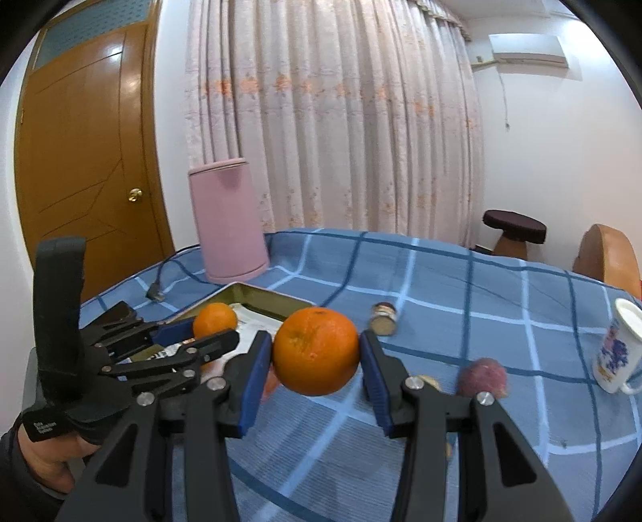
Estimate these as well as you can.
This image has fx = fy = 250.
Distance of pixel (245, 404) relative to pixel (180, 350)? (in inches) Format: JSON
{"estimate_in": 4.0}
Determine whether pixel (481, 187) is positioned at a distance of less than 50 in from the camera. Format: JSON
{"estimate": false}
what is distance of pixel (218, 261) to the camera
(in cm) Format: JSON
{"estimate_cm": 44.1}
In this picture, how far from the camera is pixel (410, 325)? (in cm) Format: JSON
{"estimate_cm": 30.4}
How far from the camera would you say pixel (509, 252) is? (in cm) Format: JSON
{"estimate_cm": 150.8}
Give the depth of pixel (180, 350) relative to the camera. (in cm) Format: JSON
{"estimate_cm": 14.4}
